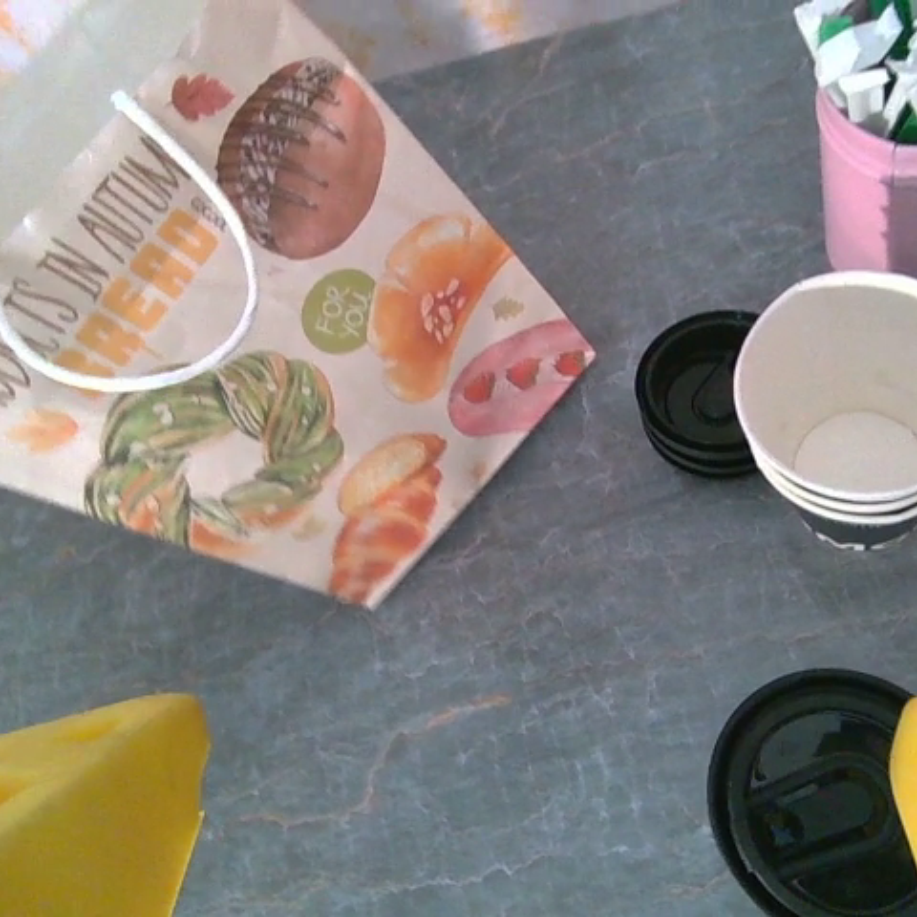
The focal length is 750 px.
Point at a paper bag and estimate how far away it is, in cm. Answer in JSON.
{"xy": [404, 352], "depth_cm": 37.7}
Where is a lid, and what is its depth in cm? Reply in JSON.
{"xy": [684, 373], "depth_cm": 41.6}
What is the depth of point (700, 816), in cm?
36.3
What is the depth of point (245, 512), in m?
0.36
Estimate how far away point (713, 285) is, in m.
0.46
